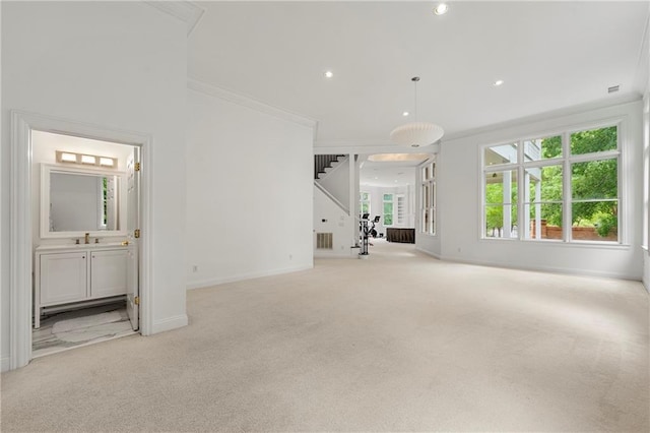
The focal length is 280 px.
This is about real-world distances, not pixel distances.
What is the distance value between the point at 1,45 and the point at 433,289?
568 cm

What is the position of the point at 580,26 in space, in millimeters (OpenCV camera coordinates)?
(3103, -2301, 3379)

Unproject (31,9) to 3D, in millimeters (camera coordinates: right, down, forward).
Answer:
(-2413, -1702, 2291)

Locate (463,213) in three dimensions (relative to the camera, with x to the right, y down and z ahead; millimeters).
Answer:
(3866, -71, 7758)

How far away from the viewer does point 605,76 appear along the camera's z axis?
4.60m

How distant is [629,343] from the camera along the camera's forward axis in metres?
2.69

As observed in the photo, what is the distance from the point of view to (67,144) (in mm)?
3775

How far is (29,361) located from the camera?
2.30 meters

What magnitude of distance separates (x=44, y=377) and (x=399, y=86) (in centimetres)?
571

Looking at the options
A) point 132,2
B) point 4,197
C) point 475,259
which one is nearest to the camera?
point 4,197

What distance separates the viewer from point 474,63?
4.17m

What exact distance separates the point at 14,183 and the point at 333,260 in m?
6.80

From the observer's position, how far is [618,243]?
5586 mm

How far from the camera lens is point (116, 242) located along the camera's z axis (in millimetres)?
4008

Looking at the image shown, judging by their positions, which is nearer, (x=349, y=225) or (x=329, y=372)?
(x=329, y=372)

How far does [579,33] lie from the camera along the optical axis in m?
3.48

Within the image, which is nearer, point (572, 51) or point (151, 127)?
point (151, 127)

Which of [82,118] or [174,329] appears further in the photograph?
[174,329]

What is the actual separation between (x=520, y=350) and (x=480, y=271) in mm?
4134

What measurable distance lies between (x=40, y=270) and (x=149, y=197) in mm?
1659

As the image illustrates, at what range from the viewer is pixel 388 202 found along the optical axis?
19.4 m

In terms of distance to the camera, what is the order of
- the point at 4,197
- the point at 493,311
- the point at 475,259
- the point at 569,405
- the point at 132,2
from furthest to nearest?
the point at 475,259 > the point at 493,311 > the point at 132,2 > the point at 4,197 > the point at 569,405

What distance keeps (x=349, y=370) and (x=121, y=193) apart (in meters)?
4.13
